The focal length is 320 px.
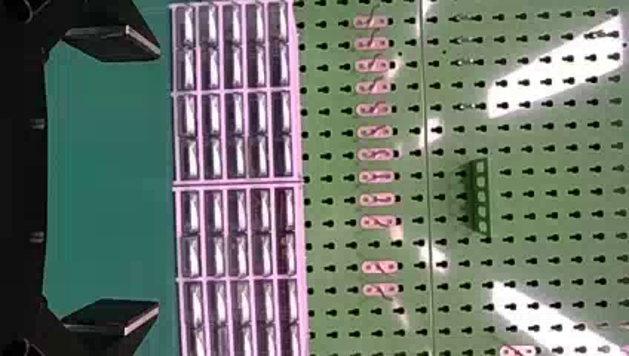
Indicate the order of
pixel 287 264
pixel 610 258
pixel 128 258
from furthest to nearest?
1. pixel 610 258
2. pixel 287 264
3. pixel 128 258

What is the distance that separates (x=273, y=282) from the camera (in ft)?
1.839

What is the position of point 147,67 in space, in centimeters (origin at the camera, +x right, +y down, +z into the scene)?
(-26.3, -17.7, 49.6)

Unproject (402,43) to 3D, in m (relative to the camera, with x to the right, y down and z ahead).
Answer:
(0.194, -0.308, 0.715)

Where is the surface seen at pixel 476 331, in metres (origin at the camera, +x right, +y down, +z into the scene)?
(0.355, 0.333, 0.701)

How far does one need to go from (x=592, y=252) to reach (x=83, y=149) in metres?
0.955

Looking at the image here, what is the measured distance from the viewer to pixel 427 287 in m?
0.706

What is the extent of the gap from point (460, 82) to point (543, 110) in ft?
0.639

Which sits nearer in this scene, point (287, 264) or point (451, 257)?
point (287, 264)

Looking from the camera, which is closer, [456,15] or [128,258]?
[128,258]

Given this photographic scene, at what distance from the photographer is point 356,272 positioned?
2.334 ft

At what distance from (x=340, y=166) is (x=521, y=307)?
19.92 inches

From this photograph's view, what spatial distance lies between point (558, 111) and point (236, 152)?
27.62 inches

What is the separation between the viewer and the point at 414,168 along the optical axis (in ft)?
2.335

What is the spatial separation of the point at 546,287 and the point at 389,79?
22.69 inches

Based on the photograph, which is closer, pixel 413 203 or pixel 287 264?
pixel 287 264

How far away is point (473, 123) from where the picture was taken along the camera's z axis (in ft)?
2.327

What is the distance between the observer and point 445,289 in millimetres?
704

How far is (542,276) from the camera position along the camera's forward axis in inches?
27.53

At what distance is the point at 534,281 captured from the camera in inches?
27.79

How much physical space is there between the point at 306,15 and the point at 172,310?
2.166 feet

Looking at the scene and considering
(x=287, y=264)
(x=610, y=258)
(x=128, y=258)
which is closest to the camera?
(x=128, y=258)

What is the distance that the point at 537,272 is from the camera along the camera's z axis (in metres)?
0.700
